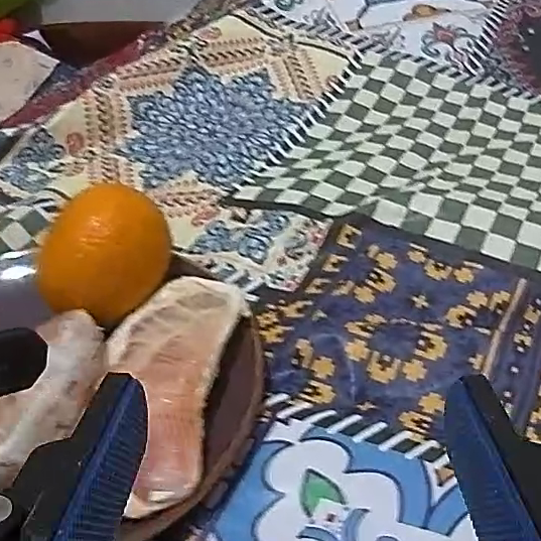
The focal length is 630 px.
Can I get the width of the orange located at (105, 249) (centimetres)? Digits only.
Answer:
6.3
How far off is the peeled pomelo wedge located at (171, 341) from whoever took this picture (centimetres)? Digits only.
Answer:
23.7
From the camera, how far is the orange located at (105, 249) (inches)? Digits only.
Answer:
9.8
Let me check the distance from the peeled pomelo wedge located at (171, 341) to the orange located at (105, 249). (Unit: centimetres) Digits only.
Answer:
4.8
